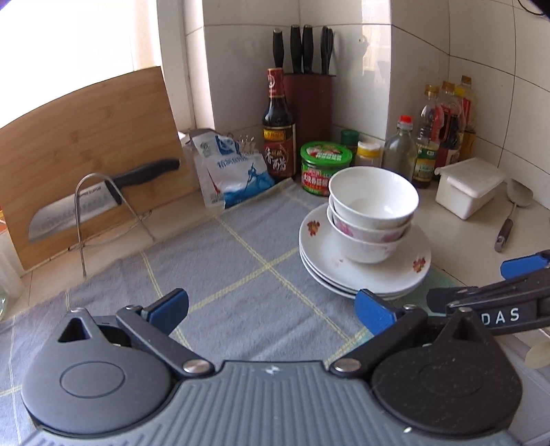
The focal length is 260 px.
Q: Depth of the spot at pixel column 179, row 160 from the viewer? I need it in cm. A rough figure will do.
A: 40 cm.
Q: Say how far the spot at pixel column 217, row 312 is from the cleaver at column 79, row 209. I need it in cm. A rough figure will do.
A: 27 cm.
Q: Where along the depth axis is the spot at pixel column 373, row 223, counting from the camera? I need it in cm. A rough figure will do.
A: 25 cm.
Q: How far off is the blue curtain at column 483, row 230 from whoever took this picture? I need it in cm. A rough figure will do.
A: Not in frame.
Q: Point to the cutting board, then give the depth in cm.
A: column 83, row 151, 32 cm
